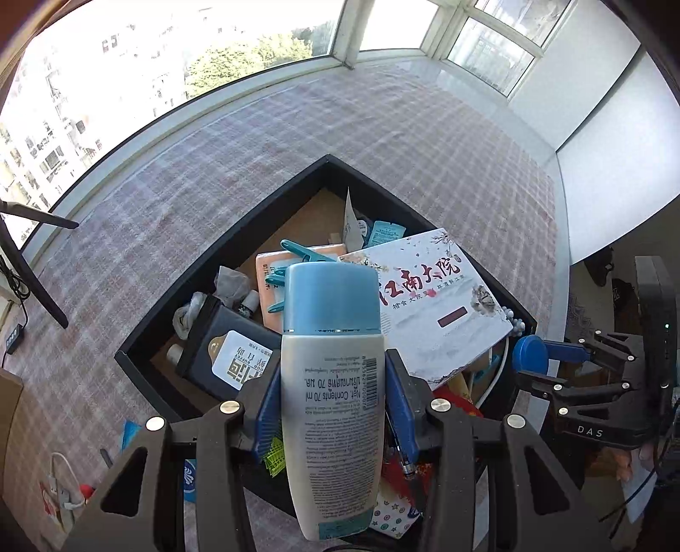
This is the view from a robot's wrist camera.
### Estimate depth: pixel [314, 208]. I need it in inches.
11.9

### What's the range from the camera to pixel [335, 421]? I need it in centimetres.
9.1

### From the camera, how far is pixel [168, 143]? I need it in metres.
0.304

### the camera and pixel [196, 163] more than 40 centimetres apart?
no

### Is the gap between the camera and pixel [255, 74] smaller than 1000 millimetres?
yes

